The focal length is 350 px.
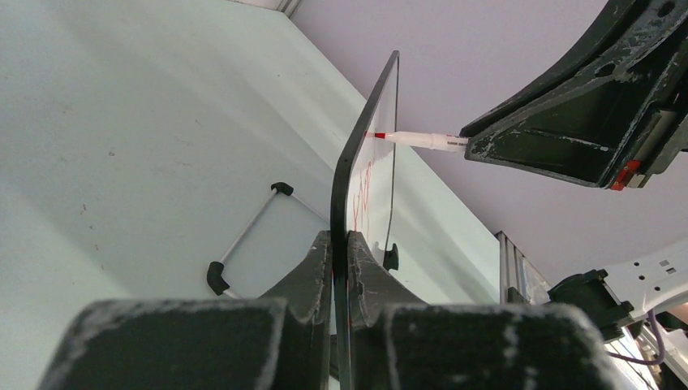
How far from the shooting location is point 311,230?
382mm

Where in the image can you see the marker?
(417, 140)

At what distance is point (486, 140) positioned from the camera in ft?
0.69

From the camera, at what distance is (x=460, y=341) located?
0.105ft

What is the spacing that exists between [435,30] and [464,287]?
0.51 m

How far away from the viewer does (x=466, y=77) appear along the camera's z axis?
721 mm

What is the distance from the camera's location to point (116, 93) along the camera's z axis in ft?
1.06

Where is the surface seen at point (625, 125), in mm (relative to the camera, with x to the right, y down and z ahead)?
(152, -38, 188)

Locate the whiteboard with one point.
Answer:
[358, 162]

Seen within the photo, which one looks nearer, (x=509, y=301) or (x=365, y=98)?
(x=509, y=301)

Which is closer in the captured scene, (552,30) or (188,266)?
(188,266)

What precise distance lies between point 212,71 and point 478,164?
1.893ft

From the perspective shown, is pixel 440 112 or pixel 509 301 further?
pixel 440 112

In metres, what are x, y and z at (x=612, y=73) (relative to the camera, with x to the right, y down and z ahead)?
(0.135, -0.062, 0.176)

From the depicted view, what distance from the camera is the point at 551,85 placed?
0.20 m

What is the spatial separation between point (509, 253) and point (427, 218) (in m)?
0.27

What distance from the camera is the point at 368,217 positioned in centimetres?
20.2

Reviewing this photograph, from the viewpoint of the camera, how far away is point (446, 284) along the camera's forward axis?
499 millimetres

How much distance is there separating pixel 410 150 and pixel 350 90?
18.4cm
